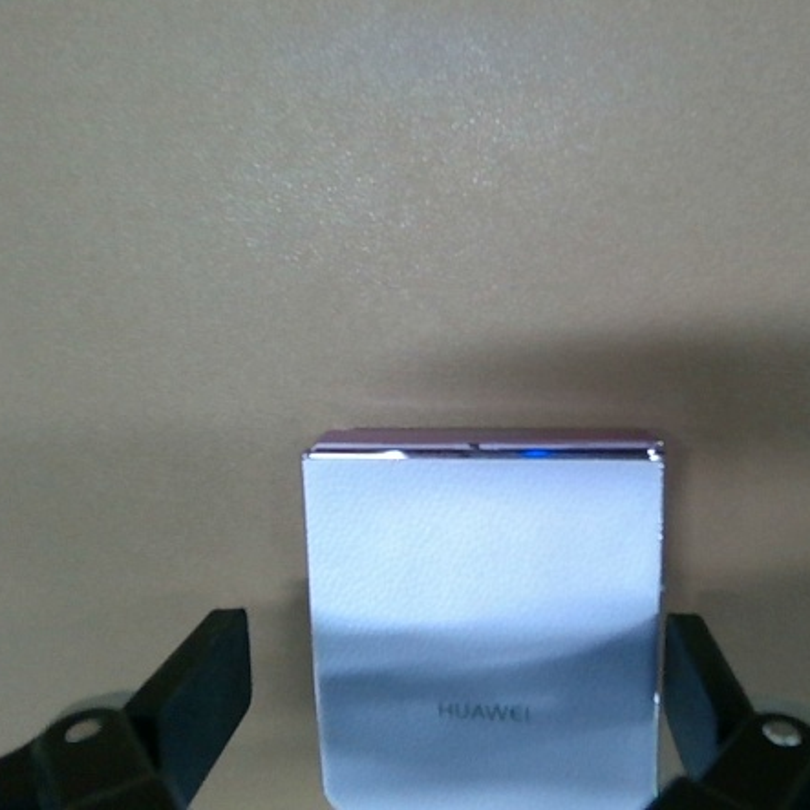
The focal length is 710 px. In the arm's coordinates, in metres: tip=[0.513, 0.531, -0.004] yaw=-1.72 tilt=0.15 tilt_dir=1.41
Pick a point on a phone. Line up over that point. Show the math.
Phone: at (485, 618)
Where the gripper would land: (464, 631)
Gap right in the image ≈ 0.008 m
Gap up in the image ≈ 0.012 m
Image right, in the arm's axes = (cos(yaw), sin(yaw)) = (cos(-1.72), sin(-1.72)) = (-0.149, -0.989)
Image up, in the arm's axes = (-sin(yaw), cos(yaw)) = (0.989, -0.149)
Move = gap right · image right + gap up · image up = 0.008 · (-0.149, -0.989) + 0.012 · (0.989, -0.149) = (0.011, -0.010) m
Goal = tip + move = (0.513, 0.531) + (0.011, -0.010) = (0.524, 0.521) m
Length of the move = √(0.011² + (-0.010)²) = 0.015 m
Lined up already (within 0.02 m)? 0.015 < 0.02, so yes
